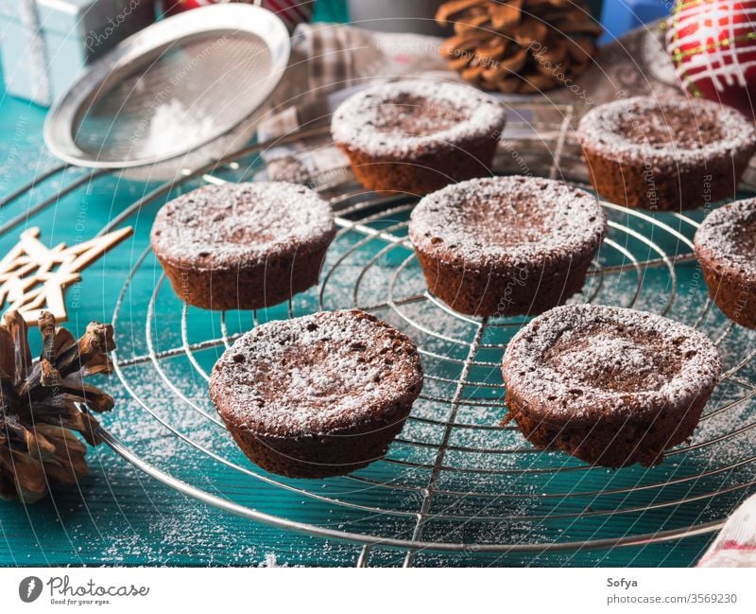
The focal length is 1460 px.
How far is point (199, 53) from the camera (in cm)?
68.1
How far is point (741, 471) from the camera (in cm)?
49.5
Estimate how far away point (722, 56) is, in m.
0.594
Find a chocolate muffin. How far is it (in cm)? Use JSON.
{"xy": [608, 382], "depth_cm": 47.3}
